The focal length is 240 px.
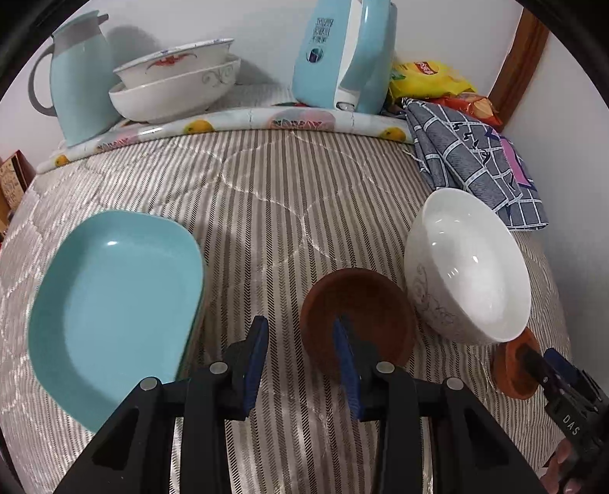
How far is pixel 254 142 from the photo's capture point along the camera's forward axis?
246 mm

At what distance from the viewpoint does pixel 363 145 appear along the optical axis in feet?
0.894

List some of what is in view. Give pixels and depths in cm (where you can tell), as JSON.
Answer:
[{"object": "white bowl", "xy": [466, 265], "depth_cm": 17.2}, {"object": "dark brown wooden saucer", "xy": [359, 315], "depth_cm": 14.5}, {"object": "fruit-print mat", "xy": [227, 124], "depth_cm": 24.2}, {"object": "light blue square plate", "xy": [115, 303], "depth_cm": 12.5}, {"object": "blue kettle", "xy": [343, 53]}, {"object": "blue thermos jug", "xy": [76, 76]}]

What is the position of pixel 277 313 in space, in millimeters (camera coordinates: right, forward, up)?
(-18, 152, -44)

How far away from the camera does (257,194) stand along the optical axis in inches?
8.07

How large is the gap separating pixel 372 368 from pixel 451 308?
0.066 metres

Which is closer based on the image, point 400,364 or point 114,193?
point 400,364

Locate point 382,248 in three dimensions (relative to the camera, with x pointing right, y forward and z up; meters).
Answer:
(0.065, 0.191, -0.001)

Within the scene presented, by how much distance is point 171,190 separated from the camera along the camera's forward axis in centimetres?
19.7

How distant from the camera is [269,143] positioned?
0.248m

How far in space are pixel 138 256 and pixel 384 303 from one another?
0.573 feet

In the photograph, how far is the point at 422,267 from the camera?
12.6 cm

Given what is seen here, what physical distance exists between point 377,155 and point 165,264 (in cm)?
25.3

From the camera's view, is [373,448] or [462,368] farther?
[462,368]

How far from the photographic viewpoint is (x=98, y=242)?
0.451 ft

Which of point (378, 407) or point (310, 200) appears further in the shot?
point (310, 200)

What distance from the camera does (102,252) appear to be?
0.138 meters

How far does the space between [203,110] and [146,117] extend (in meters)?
0.080
